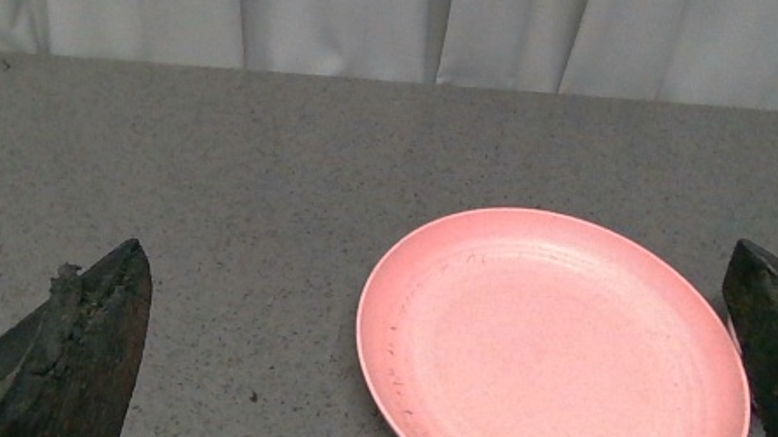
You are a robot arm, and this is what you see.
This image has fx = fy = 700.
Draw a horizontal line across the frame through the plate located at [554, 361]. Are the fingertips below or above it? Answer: In the frame, the fingertips are above the plate located at [554, 361].
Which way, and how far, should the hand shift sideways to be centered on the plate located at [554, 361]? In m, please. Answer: Lining my fingers up with the plate located at [554, 361] takes a sideways move of 0.106 m to the right.
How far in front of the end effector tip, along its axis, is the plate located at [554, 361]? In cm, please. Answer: The forward offset of the plate located at [554, 361] from the gripper's fingertips along the gripper's axis is 21.9 cm.
